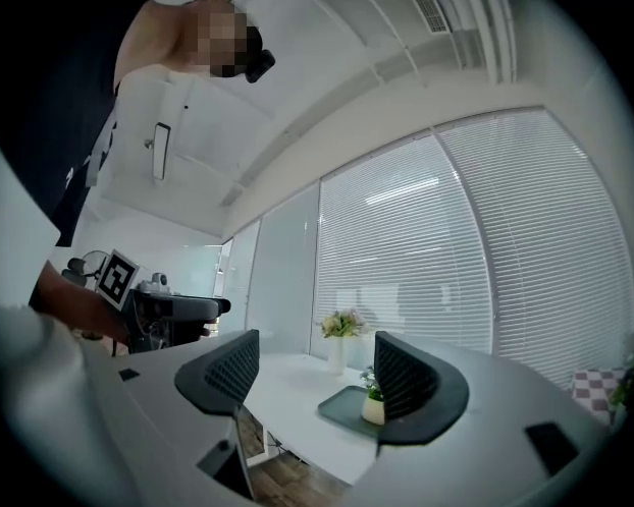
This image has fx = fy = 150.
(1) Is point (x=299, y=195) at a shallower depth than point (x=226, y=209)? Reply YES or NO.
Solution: YES
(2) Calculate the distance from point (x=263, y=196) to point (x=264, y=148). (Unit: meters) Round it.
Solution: 0.8 m
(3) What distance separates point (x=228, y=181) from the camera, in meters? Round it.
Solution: 2.7 m
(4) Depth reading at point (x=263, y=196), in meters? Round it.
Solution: 2.2 m
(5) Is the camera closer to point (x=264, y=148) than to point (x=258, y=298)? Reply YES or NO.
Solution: NO
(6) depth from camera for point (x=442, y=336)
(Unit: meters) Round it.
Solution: 0.5 m
